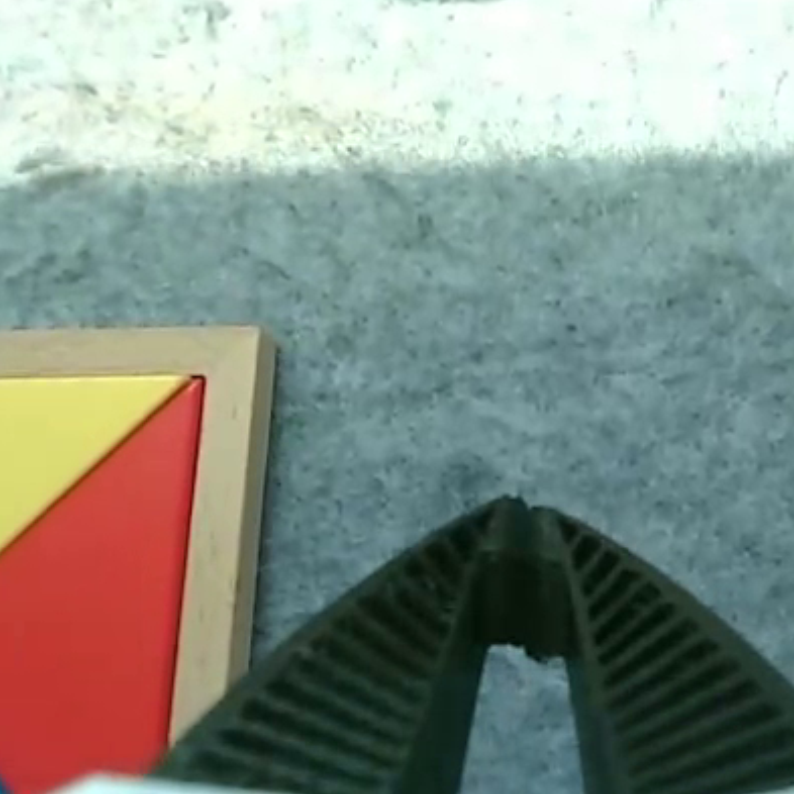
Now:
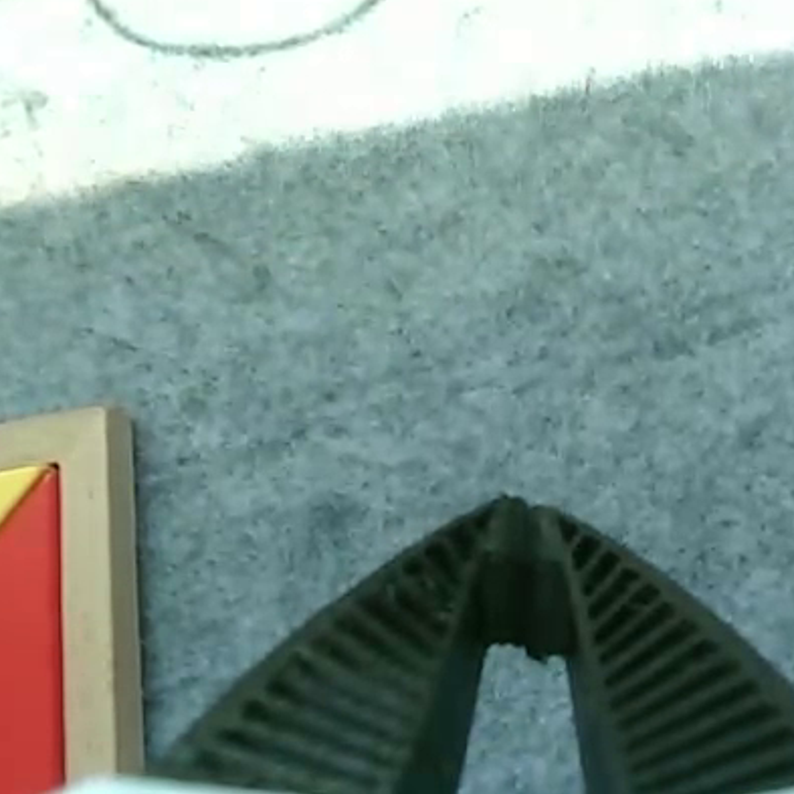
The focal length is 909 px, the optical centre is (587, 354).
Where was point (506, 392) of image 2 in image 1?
[656, 382]
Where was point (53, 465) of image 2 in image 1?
[198, 378]
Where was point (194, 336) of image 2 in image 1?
[349, 273]
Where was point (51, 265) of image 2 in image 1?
[213, 179]
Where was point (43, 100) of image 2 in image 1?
[225, 12]
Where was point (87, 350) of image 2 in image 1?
[240, 269]
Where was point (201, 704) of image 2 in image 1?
hidden
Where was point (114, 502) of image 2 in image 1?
[254, 425]
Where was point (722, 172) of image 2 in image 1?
out of view
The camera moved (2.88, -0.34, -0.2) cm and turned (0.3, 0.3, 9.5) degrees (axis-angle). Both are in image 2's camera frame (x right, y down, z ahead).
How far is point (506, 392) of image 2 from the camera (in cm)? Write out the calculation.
In image 1: (656, 382)
Lens distortion: small
With the camera's turn undone = (656, 382) rotated by (-0.3, -0.3, -9.5) degrees = (655, 375)
Parallax in x = 655 - 506 = 149 px
Pixels from centre = 655 - 587 = 68 px
Depth = (focal length * move right - pixels from centre * move ahead) / parallax = (909 * 2.88 - 68 * (-0.2)) / 149 = (2617.92 - (-13.6)) / 149 = 2631.52 / 149 = 17.7 cm
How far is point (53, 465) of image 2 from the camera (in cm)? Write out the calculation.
In image 1: (198, 378)
Lens distortion: small
With the camera's turn undone = (198, 378) rotated by (-0.3, -0.3, -9.5) degrees = (202, 447)
Parallax in x = 202 - 53 = 149 px
Pixels from centre = 202 - 587 = -385 px
Depth = (focal length * move right - pixels from centre * move ahead) / parallax = (909 * 2.88 - (-385) * (-0.2)) / 149 = (2617.92 - 77) / 149 = 2540.92 / 149 = 17.1 cm
